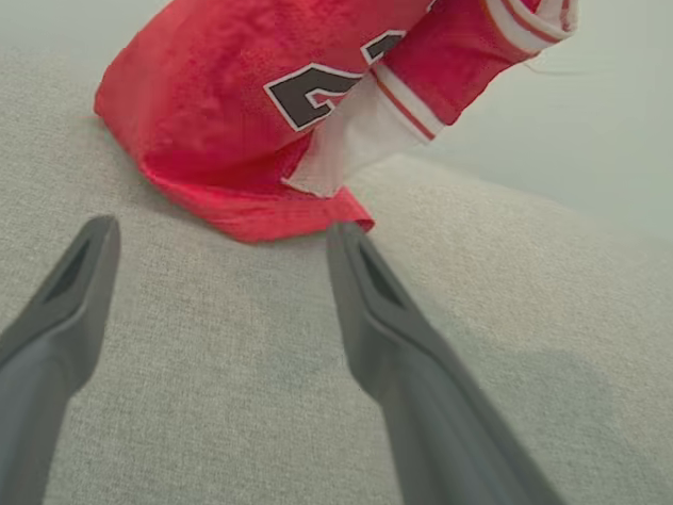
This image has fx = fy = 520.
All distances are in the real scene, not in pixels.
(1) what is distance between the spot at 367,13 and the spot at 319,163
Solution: 0.107 metres.
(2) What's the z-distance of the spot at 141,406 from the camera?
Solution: 0.228 metres.
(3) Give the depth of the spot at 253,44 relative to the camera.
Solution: 0.254 metres.
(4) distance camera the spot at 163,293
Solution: 0.274 metres.
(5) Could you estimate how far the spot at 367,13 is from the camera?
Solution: 0.242 metres.
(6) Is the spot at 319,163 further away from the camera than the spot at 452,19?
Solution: Yes.
